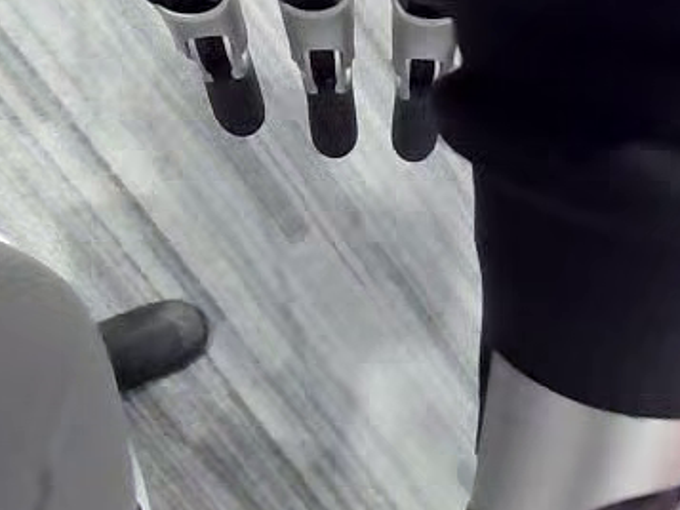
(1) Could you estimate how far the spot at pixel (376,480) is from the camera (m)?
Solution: 0.670m
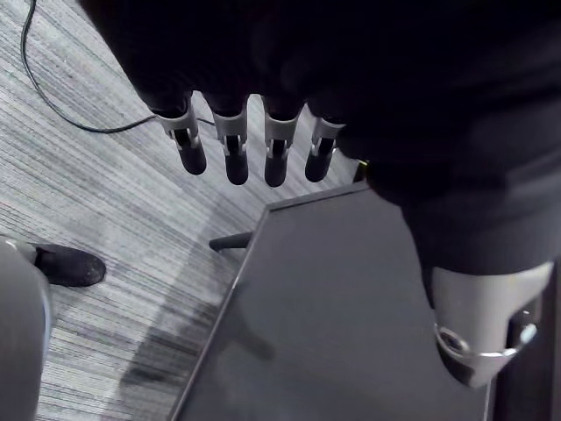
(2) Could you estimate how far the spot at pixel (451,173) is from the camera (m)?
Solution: 0.046m
